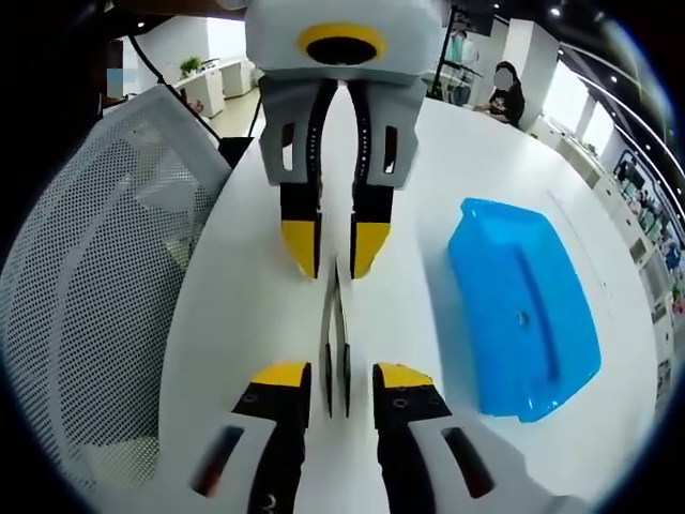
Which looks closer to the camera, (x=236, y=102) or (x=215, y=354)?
(x=215, y=354)

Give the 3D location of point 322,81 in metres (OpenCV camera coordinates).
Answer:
(-0.010, -0.088, 0.085)

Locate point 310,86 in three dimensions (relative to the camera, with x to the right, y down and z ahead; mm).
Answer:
(-16, -86, 86)

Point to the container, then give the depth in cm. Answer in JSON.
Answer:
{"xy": [524, 312], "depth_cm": 15.6}

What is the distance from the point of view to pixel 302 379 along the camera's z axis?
8.9cm

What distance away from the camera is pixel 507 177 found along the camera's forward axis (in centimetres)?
30.0

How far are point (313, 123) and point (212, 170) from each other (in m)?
0.190

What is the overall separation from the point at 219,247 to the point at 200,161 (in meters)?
0.122

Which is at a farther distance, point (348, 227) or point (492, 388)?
point (348, 227)

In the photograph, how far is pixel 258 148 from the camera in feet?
0.918

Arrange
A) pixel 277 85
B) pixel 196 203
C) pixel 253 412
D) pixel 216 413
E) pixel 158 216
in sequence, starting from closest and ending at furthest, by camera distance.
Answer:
pixel 253 412, pixel 277 85, pixel 216 413, pixel 158 216, pixel 196 203

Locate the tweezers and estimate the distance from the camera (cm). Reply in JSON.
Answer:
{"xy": [347, 362], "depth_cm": 13.4}

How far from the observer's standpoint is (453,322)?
15.3 centimetres

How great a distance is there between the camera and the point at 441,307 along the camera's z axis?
6.30 inches

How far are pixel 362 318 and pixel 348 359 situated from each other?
1.19 inches

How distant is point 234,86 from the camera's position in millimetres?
2577

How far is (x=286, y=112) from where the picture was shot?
0.312 ft

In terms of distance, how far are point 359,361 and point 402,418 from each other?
0.253 feet

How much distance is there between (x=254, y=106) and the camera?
2.390m
